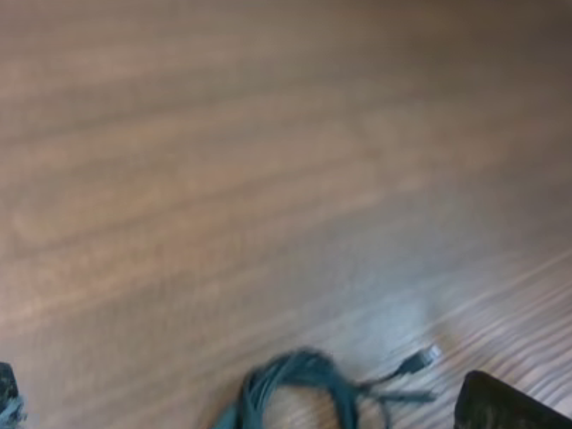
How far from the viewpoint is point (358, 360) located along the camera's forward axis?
355 millimetres

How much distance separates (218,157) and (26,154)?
0.159 metres

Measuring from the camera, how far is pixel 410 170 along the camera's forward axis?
0.480 metres

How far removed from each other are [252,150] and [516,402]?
0.365 metres

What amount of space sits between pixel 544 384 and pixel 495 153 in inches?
9.99

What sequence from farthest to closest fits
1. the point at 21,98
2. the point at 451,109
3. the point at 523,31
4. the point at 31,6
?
the point at 523,31
the point at 451,109
the point at 31,6
the point at 21,98

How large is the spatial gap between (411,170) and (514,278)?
141mm

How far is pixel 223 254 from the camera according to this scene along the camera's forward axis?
1.191ft

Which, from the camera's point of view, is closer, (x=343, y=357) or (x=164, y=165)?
(x=343, y=357)

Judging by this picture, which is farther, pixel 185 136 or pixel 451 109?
pixel 451 109

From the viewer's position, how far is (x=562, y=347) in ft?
1.402

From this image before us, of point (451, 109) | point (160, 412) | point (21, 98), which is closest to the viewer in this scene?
point (160, 412)

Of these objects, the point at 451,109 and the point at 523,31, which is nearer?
the point at 451,109

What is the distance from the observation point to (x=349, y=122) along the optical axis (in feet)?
1.602

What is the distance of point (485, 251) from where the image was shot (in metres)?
0.456

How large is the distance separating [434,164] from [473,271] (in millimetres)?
122

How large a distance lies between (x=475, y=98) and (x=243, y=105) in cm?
30.1

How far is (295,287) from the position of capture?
0.370 metres

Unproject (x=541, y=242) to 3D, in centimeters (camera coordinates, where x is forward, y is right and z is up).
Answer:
(48.8, 25.8, -2.8)

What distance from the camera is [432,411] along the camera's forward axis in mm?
354

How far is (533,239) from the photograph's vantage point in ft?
1.596

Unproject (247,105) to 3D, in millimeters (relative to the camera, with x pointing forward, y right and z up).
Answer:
(454, -39, 108)

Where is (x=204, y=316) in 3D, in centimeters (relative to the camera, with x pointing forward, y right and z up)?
(33.2, -6.1, -7.6)
